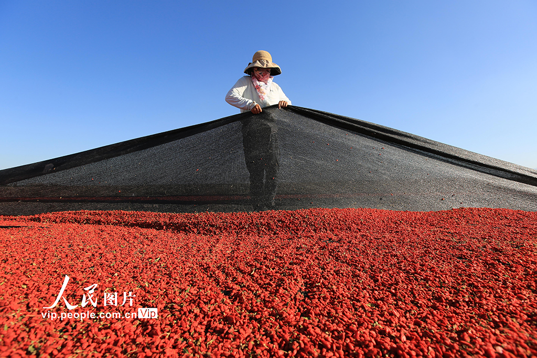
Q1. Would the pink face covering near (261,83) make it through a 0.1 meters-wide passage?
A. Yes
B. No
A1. B. No

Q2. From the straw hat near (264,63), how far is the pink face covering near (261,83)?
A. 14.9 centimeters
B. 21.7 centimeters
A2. B. 21.7 centimeters

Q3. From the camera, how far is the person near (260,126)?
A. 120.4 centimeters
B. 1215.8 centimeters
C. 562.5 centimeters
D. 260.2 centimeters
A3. D. 260.2 centimeters

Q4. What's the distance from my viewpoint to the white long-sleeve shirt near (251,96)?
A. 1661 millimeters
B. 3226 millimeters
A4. B. 3226 millimeters

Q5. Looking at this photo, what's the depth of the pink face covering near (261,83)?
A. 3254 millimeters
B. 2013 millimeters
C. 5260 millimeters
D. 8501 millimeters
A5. A. 3254 millimeters

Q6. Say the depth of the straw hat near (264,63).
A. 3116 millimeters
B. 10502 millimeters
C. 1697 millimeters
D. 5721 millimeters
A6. A. 3116 millimeters

